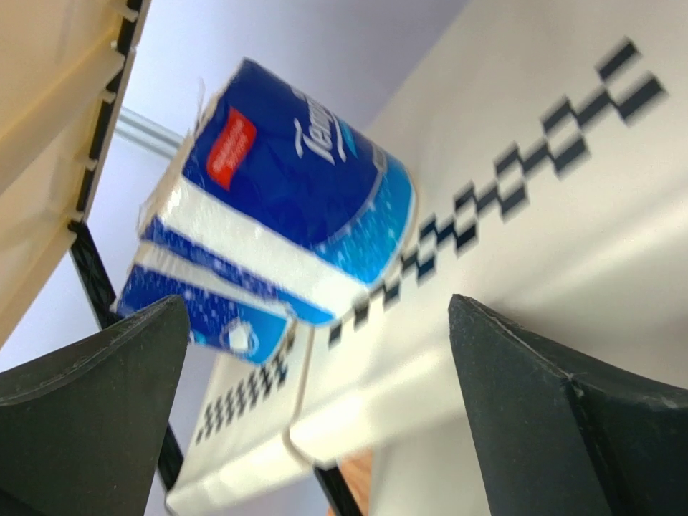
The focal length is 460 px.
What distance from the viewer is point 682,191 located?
0.11 metres

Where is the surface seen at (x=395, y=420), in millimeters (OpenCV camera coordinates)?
(21, 65, 187)

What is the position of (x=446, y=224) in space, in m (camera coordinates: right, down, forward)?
(0.043, -0.014, 0.197)

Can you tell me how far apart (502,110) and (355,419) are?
0.476ft

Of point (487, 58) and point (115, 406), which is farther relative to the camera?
point (487, 58)

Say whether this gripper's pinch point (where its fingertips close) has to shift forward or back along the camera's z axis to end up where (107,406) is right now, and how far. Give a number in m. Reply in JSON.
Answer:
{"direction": "back", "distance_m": 0.055}

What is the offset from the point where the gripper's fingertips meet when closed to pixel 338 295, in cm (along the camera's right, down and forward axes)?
(0.6, 0.2, 8.1)

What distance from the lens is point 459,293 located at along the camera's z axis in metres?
0.16

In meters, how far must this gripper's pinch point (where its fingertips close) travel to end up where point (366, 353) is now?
0.07

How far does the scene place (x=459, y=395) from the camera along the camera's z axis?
0.535 ft

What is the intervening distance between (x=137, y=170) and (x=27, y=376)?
25.46 inches

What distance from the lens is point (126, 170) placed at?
25.92 inches

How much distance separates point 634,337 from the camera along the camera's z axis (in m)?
0.13

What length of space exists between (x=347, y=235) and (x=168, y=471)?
1.074 ft

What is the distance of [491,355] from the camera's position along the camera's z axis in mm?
114

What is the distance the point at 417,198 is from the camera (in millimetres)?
233

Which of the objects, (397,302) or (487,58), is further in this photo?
(487,58)

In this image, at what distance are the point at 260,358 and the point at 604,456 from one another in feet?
0.88

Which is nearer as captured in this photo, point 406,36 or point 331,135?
point 331,135

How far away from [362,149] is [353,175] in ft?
0.06

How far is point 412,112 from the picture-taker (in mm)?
286

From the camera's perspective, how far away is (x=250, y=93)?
0.635 feet

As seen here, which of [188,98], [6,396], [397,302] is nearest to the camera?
[6,396]

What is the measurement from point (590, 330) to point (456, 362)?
3.8cm

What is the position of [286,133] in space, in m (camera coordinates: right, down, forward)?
(-0.025, -0.054, 0.198)

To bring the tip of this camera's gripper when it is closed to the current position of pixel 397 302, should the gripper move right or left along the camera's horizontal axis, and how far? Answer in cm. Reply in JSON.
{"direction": "right", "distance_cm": 3.2}

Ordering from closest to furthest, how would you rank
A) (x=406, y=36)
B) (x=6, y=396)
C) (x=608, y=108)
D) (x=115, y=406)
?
(x=6, y=396) → (x=115, y=406) → (x=608, y=108) → (x=406, y=36)
